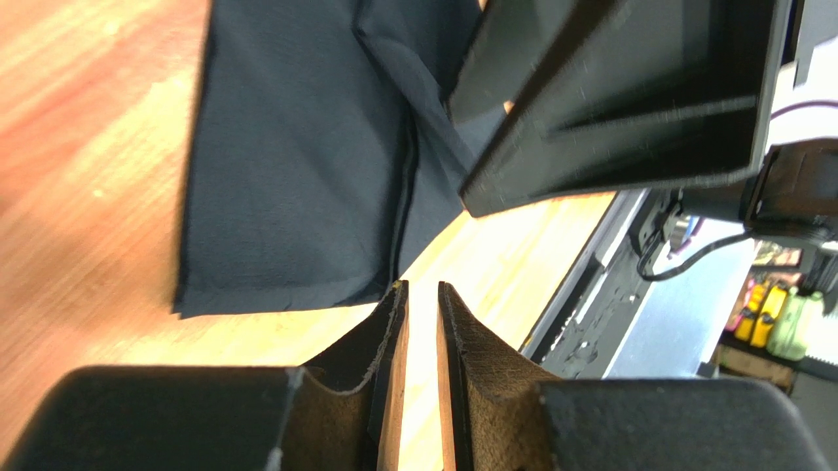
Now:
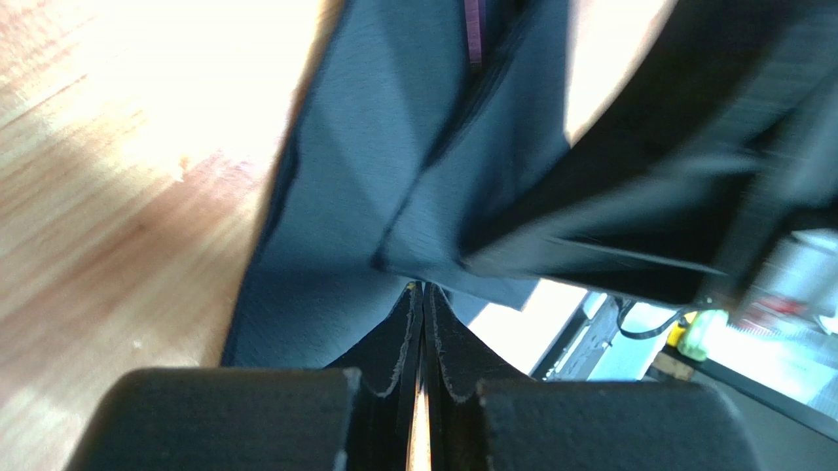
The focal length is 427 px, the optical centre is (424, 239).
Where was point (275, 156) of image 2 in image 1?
[198, 37]
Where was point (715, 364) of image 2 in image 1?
[817, 361]
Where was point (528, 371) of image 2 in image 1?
[538, 315]
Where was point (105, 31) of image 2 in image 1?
out of view
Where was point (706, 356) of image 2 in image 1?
[803, 353]
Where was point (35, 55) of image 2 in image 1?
out of view
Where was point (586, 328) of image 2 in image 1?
[603, 276]
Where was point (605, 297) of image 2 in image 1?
[618, 244]
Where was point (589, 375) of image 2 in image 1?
[624, 336]
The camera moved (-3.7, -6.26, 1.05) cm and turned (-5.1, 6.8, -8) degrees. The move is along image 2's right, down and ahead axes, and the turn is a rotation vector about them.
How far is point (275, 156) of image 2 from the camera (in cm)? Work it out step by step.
In image 1: (198, 37)
Lens distortion: small
Corrected for the turn = (198, 37) rotated by (5.1, -6.8, 8) degrees = (152, -67)
Shift in y = -67 - 156 = -223 px
Pixels from centre = -67 - 239 = -306 px
Depth = (focal length * move down - pixels from centre * move ahead) / shift = (427 * (-6.26) - (-306) * 1.05) / (-223) = (-2673.02 - (-321.3)) / (-223) = -2351.72 / (-223) = 10.5 cm
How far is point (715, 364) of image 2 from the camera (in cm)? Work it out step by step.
In image 1: (817, 361)
Lens distortion: small
Corrected for the turn = (817, 361) rotated by (5.1, -6.8, 8) degrees = (709, 356)
Shift in y = 356 - 364 = -8 px, too small to triangulate
Depth by eye ≈ 372.3 cm
